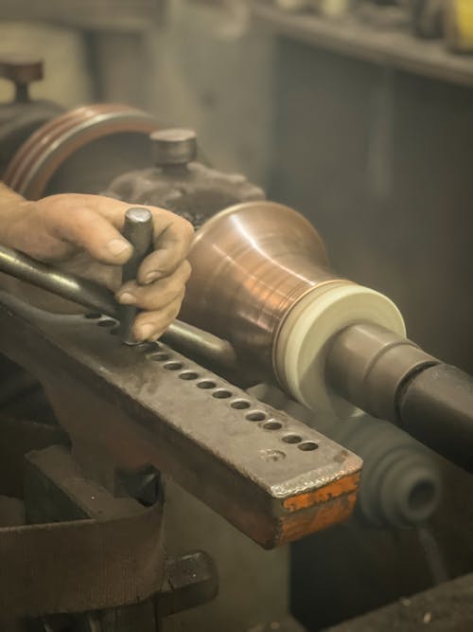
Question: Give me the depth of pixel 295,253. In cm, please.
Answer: The depth is 108.7 cm.

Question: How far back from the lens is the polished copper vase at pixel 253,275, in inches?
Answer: Estimated at 41.6 in.

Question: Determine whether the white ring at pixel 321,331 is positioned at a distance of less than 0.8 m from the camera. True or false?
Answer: false

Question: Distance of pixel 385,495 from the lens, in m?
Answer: 1.174 m.

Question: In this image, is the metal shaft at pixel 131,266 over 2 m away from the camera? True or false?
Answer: false

